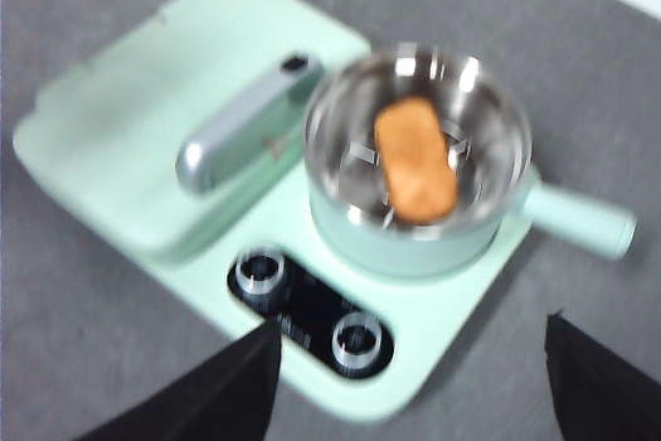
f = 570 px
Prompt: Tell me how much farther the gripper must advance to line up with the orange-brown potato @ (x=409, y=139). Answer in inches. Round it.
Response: Roughly 11 in.

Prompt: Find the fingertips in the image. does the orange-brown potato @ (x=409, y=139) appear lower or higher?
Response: The orange-brown potato @ (x=409, y=139) is higher in the image.

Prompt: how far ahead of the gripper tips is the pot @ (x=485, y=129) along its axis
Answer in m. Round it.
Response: Estimated 0.31 m.

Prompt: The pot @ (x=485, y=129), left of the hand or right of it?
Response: Right, as far as I can tell.

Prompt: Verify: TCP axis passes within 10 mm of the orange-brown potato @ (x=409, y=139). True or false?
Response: false

